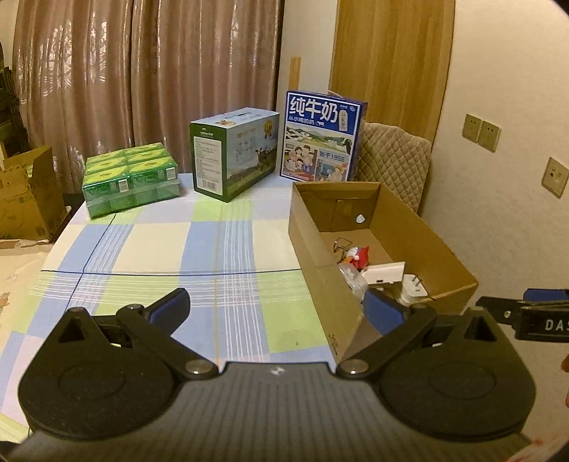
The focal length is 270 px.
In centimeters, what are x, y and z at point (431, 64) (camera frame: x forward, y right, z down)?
(73.2, 57.1, -60.4)

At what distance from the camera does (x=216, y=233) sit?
22.97 inches

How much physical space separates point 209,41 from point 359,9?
3.173 ft

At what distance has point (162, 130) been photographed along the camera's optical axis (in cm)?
141.5

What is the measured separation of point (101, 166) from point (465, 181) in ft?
3.94

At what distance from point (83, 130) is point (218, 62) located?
97.2 centimetres

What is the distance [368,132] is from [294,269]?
56.4 centimetres

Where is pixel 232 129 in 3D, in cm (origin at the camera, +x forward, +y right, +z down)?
(60.0, -10.9, -23.1)

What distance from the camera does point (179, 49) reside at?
1225 mm

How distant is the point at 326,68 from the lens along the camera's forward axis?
0.74 m

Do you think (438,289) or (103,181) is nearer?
(438,289)

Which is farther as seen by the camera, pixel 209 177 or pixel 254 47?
pixel 254 47

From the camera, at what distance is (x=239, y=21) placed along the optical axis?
1.15 meters

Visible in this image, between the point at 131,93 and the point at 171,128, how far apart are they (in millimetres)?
350

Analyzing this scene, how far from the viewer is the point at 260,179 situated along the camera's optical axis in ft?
2.67

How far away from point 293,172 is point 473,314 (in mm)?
777

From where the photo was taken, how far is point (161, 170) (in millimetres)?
625

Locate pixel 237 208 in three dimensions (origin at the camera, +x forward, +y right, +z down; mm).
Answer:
(674, -104, -48)

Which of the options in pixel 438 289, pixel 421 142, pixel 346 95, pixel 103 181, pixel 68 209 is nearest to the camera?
pixel 438 289

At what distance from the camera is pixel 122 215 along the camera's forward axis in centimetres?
60.2

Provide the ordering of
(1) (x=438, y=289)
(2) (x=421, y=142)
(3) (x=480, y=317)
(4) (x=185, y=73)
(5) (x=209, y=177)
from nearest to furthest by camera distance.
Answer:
(3) (x=480, y=317) → (1) (x=438, y=289) → (5) (x=209, y=177) → (2) (x=421, y=142) → (4) (x=185, y=73)

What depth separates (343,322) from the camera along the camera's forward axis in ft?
1.03
